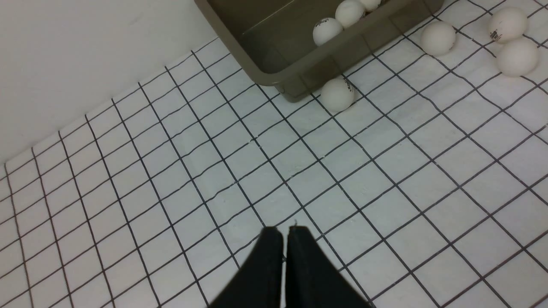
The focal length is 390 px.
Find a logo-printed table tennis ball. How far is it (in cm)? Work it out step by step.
Location: (328, 28)
Edges: (313, 38), (338, 21)
Size in the image = sqrt((338 - 313)^2 + (38 - 21)^2) = 30 px
Actual size: about 3.9 cm
Depth = focal length * actual size / size in the image = 390 * 3.9 / 30 = 50.7 cm
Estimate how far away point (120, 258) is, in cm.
46.1
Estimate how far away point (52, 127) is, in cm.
58.8
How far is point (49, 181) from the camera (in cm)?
55.2
